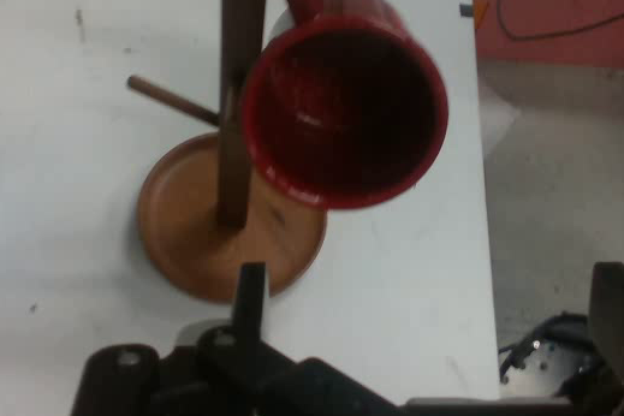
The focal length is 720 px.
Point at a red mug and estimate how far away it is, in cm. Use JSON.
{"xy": [345, 105], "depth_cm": 43.5}
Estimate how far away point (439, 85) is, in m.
0.337
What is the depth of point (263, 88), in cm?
38.5
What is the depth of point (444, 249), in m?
0.587
